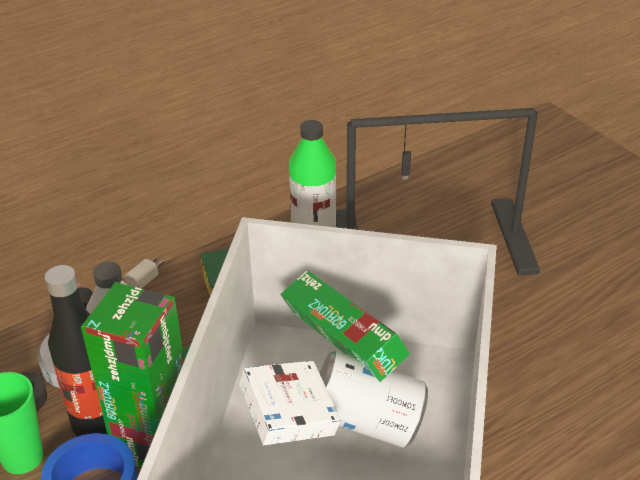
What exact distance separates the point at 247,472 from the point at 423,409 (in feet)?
0.71

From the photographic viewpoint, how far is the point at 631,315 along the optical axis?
4.044ft

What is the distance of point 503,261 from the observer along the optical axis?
1317 mm

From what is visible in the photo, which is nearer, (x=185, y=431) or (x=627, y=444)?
(x=185, y=431)

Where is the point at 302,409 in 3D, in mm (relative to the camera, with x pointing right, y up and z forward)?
(-17, -166, 927)

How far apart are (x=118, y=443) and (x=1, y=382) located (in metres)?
0.14

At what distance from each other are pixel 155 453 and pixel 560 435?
1.577ft

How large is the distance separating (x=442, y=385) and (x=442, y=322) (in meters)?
0.08

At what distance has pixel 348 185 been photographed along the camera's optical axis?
1.26 meters

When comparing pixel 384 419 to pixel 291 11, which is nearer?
pixel 384 419

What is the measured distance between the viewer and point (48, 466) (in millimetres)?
1004

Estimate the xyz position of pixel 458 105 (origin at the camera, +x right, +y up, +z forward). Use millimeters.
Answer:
(443, 431, 3030)

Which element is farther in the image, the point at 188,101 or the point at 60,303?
the point at 188,101

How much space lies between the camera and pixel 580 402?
1.12 m

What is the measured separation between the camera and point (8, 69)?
127.72 inches

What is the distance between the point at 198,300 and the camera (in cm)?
126.5

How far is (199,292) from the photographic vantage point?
1.28 meters
